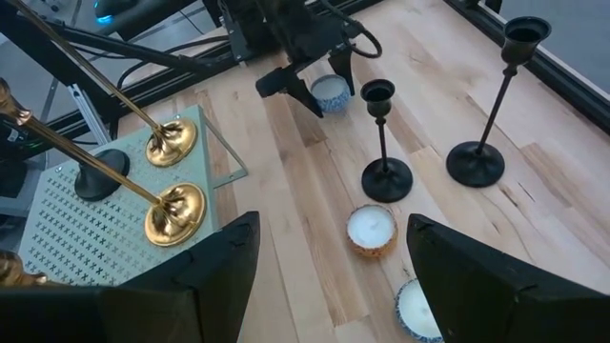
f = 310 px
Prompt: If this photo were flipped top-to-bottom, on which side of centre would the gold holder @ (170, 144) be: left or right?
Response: left

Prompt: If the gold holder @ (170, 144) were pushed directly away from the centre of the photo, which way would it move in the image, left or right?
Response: left

